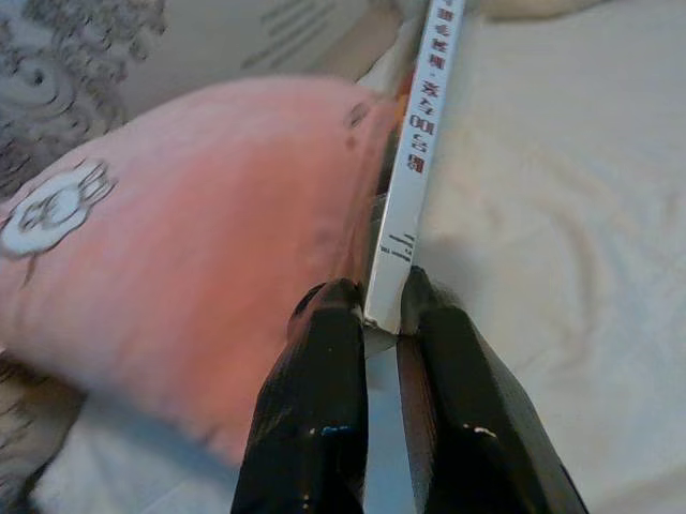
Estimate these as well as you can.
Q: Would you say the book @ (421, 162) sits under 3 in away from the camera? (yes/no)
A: No
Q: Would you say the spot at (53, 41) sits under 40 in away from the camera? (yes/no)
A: Yes
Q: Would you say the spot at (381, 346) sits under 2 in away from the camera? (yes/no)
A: No
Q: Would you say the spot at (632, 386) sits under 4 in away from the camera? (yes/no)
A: No
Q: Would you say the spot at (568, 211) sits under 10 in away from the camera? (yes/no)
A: No
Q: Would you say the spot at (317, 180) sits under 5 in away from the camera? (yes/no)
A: No
